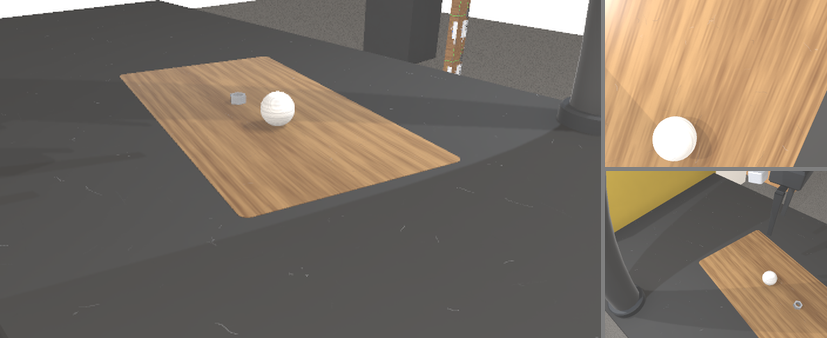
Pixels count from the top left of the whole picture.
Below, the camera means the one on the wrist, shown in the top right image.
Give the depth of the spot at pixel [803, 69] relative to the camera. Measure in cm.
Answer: Estimated at 26.0 cm.
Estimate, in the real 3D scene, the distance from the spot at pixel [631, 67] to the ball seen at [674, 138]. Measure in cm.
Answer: Somewhere around 8.1 cm.
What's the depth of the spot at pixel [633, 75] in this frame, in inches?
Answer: Around 10.4 in.
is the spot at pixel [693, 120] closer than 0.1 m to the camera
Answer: no
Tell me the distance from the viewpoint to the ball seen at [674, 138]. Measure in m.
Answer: Roughly 0.235 m from the viewpoint.
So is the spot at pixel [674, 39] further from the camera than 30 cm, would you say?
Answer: no
